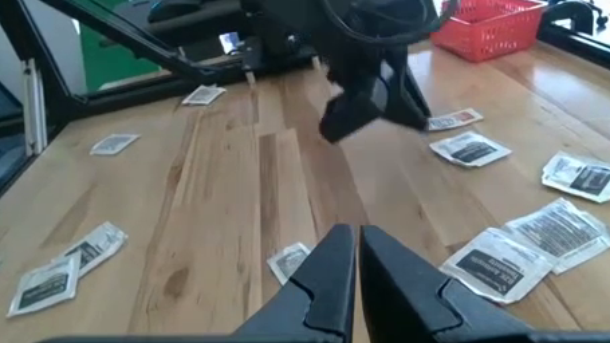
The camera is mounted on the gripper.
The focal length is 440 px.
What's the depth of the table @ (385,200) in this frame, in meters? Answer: 0.361 meters
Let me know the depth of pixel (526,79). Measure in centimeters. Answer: 49.7 centimeters
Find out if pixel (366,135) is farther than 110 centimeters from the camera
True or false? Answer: false
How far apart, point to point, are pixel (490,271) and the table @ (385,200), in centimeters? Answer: 11.0 centimeters
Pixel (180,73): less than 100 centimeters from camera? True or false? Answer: true
